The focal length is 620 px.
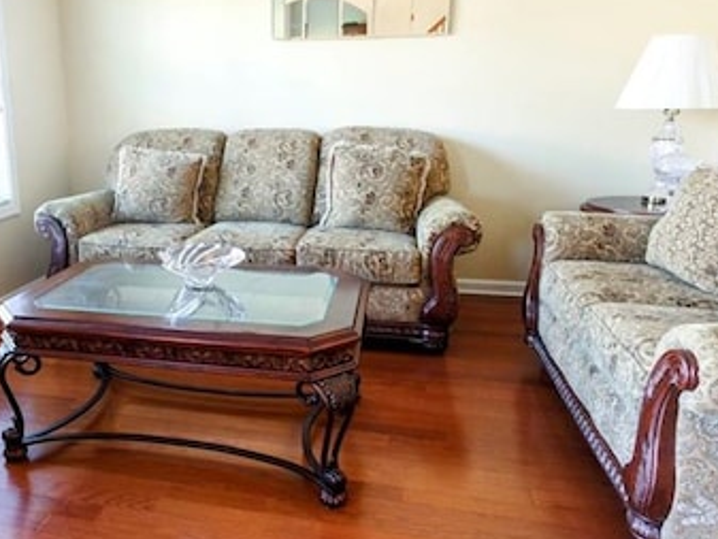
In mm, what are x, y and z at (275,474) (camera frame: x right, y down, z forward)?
(-274, 641, 1992)

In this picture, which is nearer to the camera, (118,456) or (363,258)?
(118,456)

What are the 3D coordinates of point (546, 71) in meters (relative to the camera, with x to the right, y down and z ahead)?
(0.95, -1.06, 3.47)

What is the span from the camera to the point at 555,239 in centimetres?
273

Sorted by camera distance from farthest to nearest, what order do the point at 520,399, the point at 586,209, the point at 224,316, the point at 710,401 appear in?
1. the point at 586,209
2. the point at 520,399
3. the point at 224,316
4. the point at 710,401

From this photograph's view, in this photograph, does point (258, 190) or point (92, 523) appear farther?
point (258, 190)

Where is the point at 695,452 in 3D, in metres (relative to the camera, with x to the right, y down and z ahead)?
(0.74, 0.41, 1.62)

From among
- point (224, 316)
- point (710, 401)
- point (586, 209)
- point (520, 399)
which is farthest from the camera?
point (586, 209)

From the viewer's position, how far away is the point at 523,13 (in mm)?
3397

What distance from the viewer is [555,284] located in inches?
101

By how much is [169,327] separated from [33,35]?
101 inches

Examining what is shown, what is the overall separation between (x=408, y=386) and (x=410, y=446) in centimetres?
45

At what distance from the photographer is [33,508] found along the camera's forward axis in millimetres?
1710

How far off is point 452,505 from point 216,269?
1006mm

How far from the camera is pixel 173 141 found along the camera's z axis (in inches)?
136

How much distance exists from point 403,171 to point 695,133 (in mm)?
1542

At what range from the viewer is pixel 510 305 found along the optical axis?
3.64 meters

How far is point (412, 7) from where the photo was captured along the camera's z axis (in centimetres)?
336

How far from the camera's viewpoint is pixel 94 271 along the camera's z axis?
2.25m

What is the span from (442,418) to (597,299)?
2.21 feet

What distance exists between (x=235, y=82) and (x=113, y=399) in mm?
2062

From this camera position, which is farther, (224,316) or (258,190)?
(258,190)

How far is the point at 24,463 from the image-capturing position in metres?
1.90
